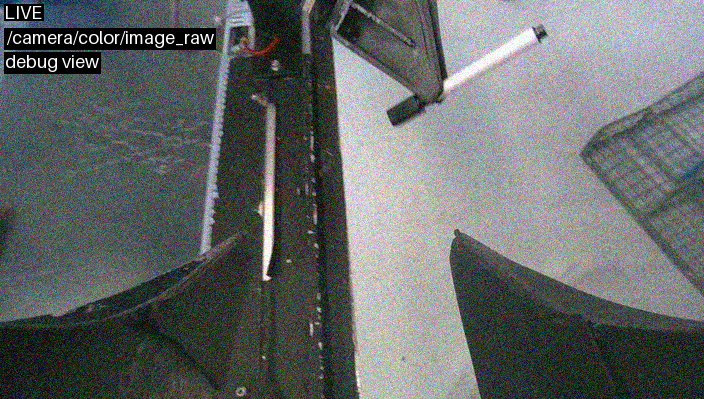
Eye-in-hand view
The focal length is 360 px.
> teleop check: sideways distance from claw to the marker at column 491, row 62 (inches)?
Looks like 3.2 inches right.
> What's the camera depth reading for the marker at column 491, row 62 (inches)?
Somewhere near 8.1 inches.
